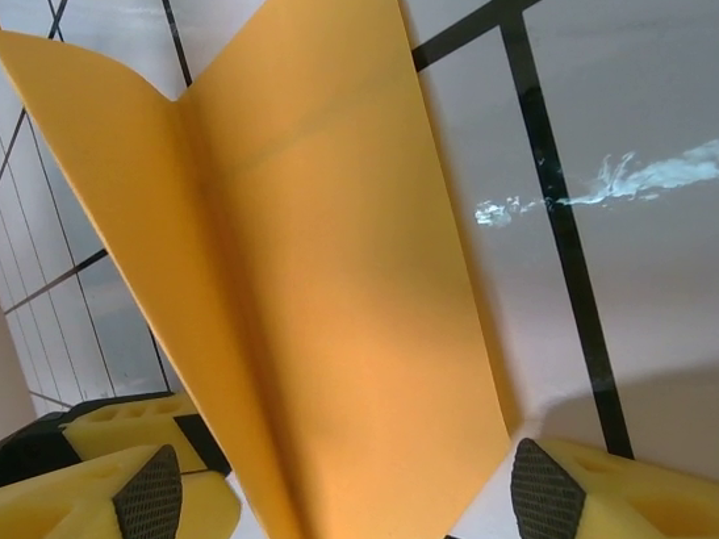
Q: Depth estimate for pixel (710, 164), please.
A) 2.6 inches
B) 5.5 inches
A: A) 2.6 inches
Q: Is the distance from the camera to pixel (288, 445) greater than the distance to pixel (682, 141)?
A) No
B) Yes
A: B) Yes
Q: Quick one: pixel (155, 124) or pixel (78, 218), which is farther out from the camera?
A) pixel (155, 124)
B) pixel (78, 218)
A: B) pixel (78, 218)
Q: how far away is pixel (25, 488) from the camera in this shot
A) 2.8 inches
B) 4.6 inches
C) 7.8 inches
D) 13.1 inches
A: A) 2.8 inches
Q: Any idea how far pixel (710, 164) is from pixel (288, 445)?
A) 5.1 inches
B) 12.2 inches
C) 3.3 inches
D) 7.9 inches
A: A) 5.1 inches
Q: Please report the distance between the lens and pixel (576, 87).
A) 4.8 inches
B) 3.0 inches
A: B) 3.0 inches
Q: Estimate the distance that separates pixel (25, 488) and pixel (155, 124).
A) 4.0 inches
B) 2.2 inches
A: A) 4.0 inches
